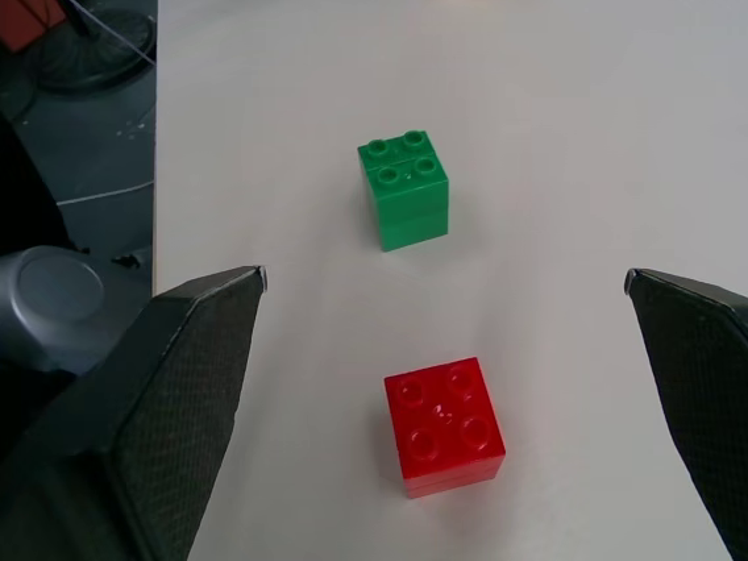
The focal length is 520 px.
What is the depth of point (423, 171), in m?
0.201
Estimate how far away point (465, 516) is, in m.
0.166
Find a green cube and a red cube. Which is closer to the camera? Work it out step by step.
Green cube: at (402, 169), depth ≈ 20.6 cm
Red cube: at (449, 439), depth ≈ 14.8 cm
Comparison: 14.8 < 20.6
Closer: red cube
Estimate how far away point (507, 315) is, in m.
0.207
